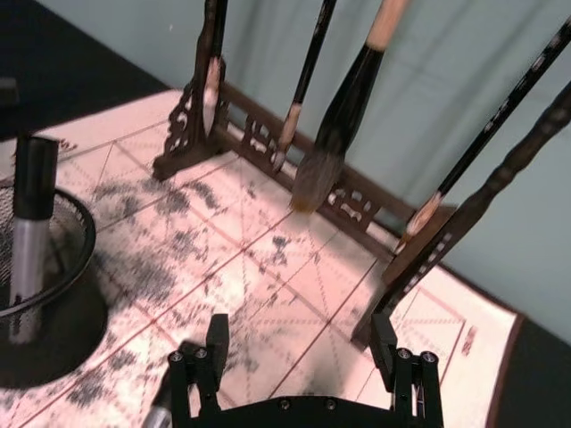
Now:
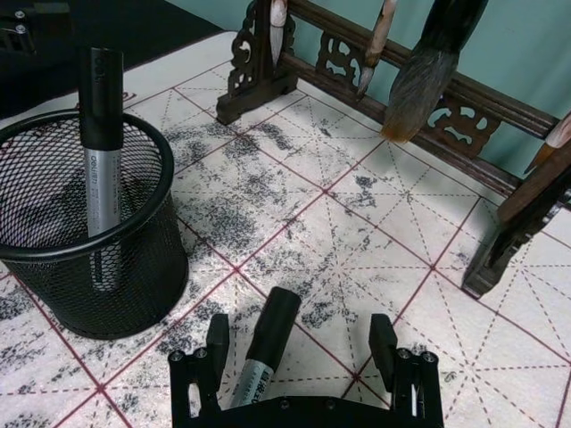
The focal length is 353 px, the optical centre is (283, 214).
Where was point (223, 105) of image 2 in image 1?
[159, 164]
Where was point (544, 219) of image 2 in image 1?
[407, 288]
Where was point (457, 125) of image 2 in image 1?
[350, 203]
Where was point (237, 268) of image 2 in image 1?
[154, 320]
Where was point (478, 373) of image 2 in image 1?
hidden
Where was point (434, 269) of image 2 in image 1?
[329, 324]
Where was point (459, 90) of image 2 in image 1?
[349, 178]
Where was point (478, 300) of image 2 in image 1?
[363, 352]
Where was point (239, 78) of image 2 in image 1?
[175, 142]
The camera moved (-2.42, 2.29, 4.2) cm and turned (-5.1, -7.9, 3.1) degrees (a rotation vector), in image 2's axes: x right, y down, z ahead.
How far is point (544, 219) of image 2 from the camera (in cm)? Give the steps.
Match in image 1: (407, 288)
Lens distortion: small
Corrected for the turn = (407, 288) rotated by (5.1, 7.9, -3.1) degrees = (466, 251)
Disparity in x = 466 - 544 = -78 px
Pixels from centre = 466 - 283 = 183 px
Depth = (focal length * move right - pixels from centre * move ahead) / disparity = (353 * (-2.42) - 183 * 4.2) / (-78) = (-854.26 - 768.6) / (-78) = -1622.86 / (-78) = 20.8 cm
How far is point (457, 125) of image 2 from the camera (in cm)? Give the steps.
Match in image 1: (350, 203)
Lens distortion: small
Corrected for the turn = (350, 203) rotated by (5.1, 7.9, -3.1) degrees = (401, 165)
Disparity in x = 401 - 457 = -56 px
Pixels from centre = 401 - 283 = 118 px
Depth = (focal length * move right - pixels from centre * move ahead) / disparity = (353 * (-2.42) - 118 * 4.2) / (-56) = (-854.26 - 495.6) / (-56) = -1349.86 / (-56) = 24.1 cm
